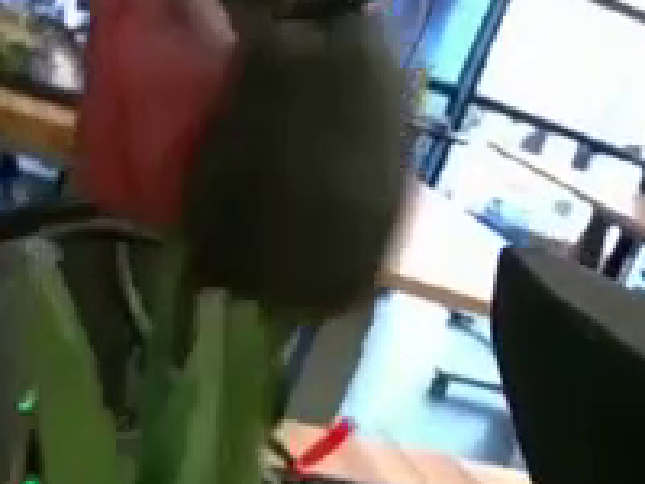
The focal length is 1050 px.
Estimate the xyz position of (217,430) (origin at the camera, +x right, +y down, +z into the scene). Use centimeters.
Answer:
(-1.7, 3.0, 17.2)

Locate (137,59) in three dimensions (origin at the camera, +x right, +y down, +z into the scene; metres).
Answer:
(-0.030, -0.029, 0.166)

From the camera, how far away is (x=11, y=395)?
0.307ft

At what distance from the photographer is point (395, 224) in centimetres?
15.4

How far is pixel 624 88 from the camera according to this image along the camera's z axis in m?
5.571

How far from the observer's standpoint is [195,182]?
0.154 metres

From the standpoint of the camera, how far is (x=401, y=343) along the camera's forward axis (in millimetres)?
4070

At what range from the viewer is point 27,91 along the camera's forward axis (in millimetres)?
1587

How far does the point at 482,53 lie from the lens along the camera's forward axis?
5.352m

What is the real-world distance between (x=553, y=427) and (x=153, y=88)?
0.289 feet

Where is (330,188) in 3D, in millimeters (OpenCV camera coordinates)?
(1, -8, 148)

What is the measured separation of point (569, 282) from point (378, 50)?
0.059m

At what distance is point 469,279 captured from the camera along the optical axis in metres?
1.661

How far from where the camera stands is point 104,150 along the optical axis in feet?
0.572
